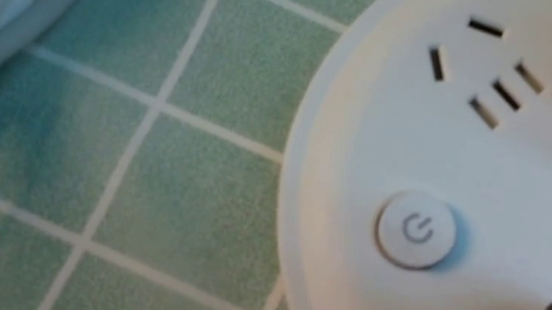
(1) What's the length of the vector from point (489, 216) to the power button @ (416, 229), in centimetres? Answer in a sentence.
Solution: Going straight from point (489, 216) to the power button @ (416, 229) covers 1.5 centimetres.
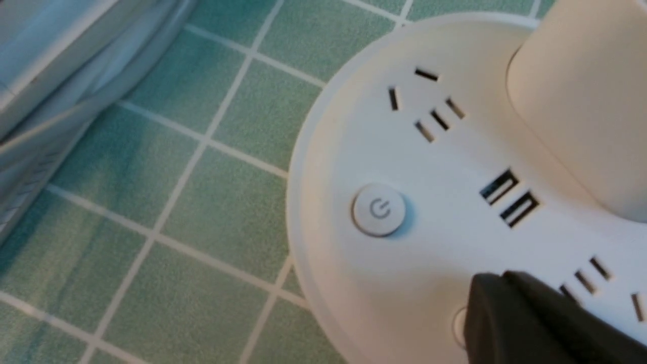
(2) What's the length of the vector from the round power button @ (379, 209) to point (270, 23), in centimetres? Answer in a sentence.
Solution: Going straight from the round power button @ (379, 209) to point (270, 23) covers 9.2 centimetres.
